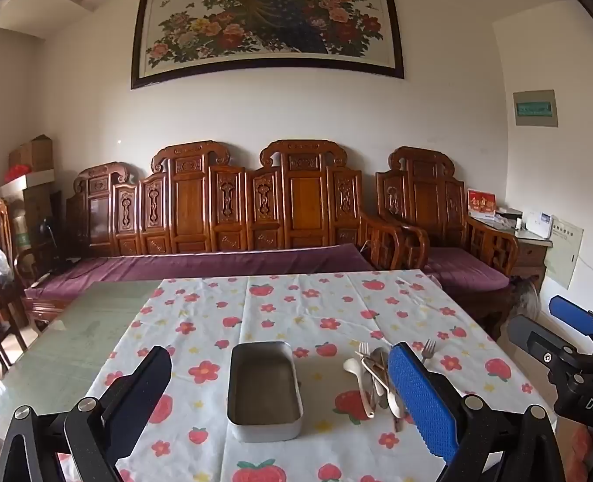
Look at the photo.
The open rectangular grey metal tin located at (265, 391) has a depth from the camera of 45cm.
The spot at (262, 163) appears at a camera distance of 156cm.
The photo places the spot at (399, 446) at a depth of 32cm.
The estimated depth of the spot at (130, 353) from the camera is 52cm.
